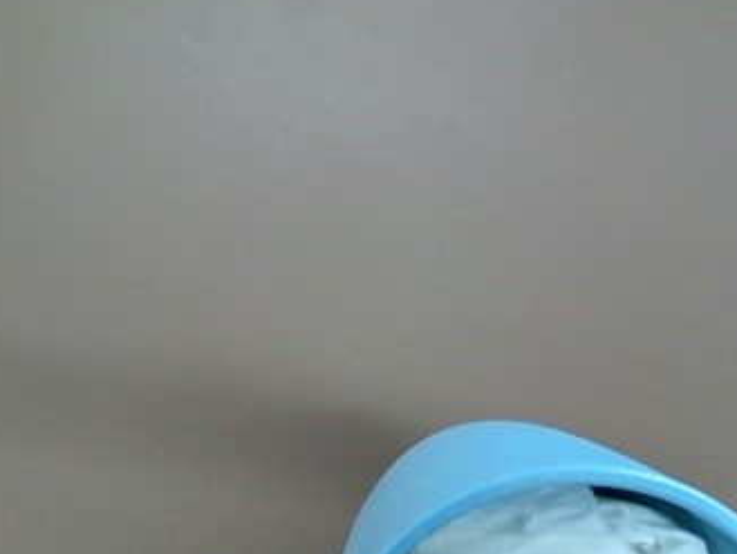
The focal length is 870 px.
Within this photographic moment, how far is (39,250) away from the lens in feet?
1.282

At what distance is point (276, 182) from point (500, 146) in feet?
0.340

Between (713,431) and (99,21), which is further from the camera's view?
(713,431)

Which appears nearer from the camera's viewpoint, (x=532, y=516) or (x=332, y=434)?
(x=532, y=516)

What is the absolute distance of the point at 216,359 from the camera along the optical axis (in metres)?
0.399

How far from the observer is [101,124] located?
1.275 feet

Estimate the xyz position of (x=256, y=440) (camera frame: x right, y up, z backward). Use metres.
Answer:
(-0.052, -0.076, -0.403)

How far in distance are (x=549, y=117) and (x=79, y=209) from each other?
8.54 inches

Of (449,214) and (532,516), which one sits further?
(449,214)

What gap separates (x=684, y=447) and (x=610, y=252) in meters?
0.102

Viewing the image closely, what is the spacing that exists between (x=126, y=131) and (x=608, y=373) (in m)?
0.248

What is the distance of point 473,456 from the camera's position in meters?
0.166

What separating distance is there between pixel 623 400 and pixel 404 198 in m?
0.143

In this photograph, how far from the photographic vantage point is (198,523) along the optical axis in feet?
1.324

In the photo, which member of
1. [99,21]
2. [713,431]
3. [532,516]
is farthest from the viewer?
[713,431]

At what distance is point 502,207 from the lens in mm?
402

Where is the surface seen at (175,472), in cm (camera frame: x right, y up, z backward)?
(-8.9, -9.0, -40.1)

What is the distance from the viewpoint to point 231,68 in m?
0.390

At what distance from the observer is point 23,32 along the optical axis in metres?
0.384

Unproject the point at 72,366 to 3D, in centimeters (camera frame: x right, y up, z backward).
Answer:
(-13.4, -4.1, -39.5)

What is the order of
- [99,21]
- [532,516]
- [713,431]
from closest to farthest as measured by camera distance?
[532,516] < [99,21] < [713,431]

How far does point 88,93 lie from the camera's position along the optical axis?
1.271 feet

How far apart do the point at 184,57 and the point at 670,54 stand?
222 millimetres
